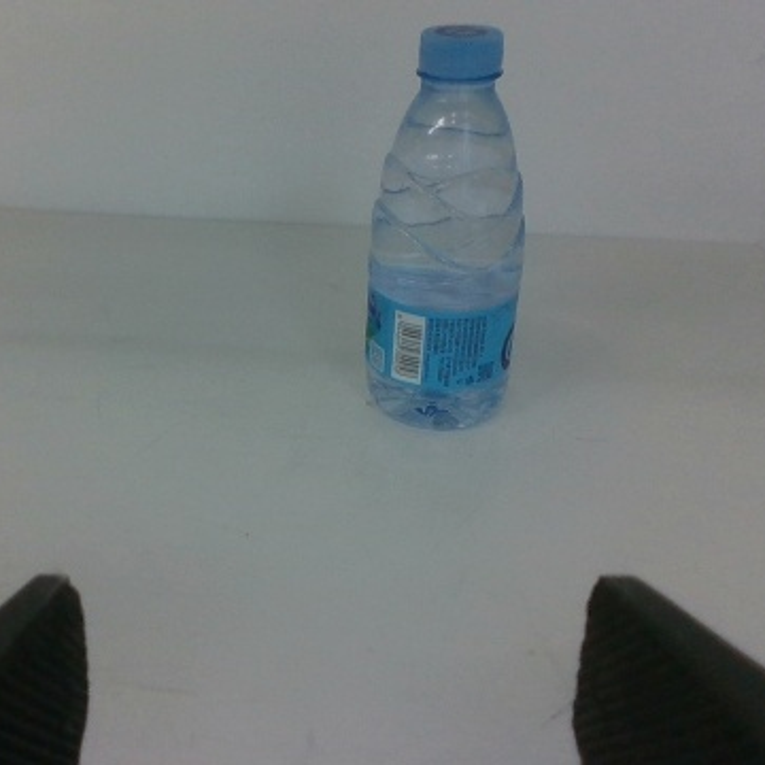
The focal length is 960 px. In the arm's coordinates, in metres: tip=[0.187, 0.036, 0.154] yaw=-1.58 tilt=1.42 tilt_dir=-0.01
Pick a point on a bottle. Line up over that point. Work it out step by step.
Bottle: pixel (445, 262)
Spot straight below the gripper: below the picture
Offset right in the picture ≈ 0.056 m
Offset up in the picture ≈ 0.270 m
Picture right, in the arm's axes = (cos(yaw), sin(yaw)) = (cos(-1.58), sin(-1.58)) = (-0.009, -1.000)
Picture up, in the arm's axes = (-sin(yaw), cos(yaw)) = (1.000, -0.009)
Move = offset right * picture right + offset up * picture up = 0.056 * (-0.009, -1.000) + 0.270 * (1.000, -0.009) = (0.269, -0.058) m
Target = tip + move = (0.187, 0.036) + (0.269, -0.058) = (0.456, -0.022) m
Length of the move = sqrt(0.269^2 + (-0.058)^2) = 0.275 m
Lined up before the move (within 0.02 m)? 0.275 >= 0.02, so no
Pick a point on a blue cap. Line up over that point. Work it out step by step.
Blue cap: pixel (460, 45)
Spot straight below the gripper: below the picture
Offset right in the picture ≈ 0.055 m
Offset up in the picture ≈ 0.275 m
Picture right, in the arm's axes = (cos(yaw), sin(yaw)) = (cos(-1.58), sin(-1.58)) = (-0.009, -1.000)
Picture up, in the arm's axes = (-sin(yaw), cos(yaw)) = (1.000, -0.009)
Move = offset right * picture right + offset up * picture up = 0.055 * (-0.009, -1.000) + 0.275 * (1.000, -0.009) = (0.275, -0.057) m
Target = tip + move = (0.187, 0.036) + (0.275, -0.057) = (0.462, -0.021) m
Length of the move = sqrt(0.275^2 + (-0.057)^2) = 0.281 m
Lined up before the move (within 0.02 m)? 0.281 >= 0.02, so no
